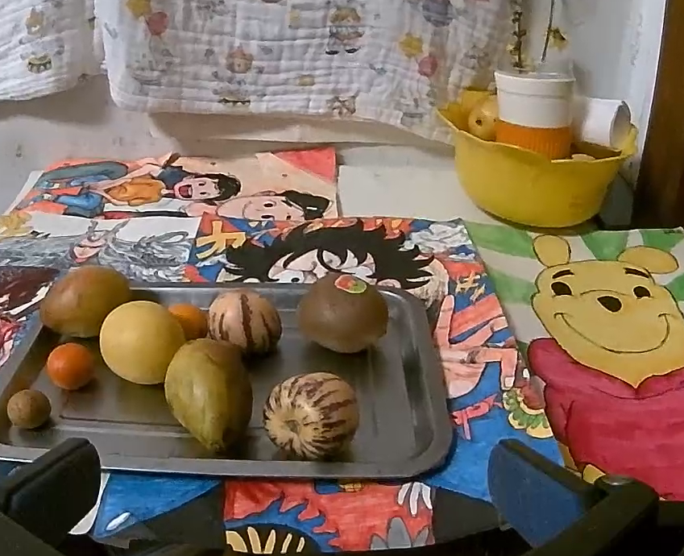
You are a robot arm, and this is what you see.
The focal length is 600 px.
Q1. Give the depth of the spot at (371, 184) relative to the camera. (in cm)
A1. approx. 69.3 cm

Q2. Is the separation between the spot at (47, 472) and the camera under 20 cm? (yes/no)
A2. yes

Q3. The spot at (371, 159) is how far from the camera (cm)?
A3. approx. 73.4 cm

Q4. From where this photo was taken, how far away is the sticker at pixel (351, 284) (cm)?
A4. approx. 42.9 cm

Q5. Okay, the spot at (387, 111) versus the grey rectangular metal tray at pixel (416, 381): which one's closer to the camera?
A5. the grey rectangular metal tray at pixel (416, 381)

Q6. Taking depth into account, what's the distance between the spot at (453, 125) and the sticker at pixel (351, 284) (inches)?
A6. approx. 9.4 in

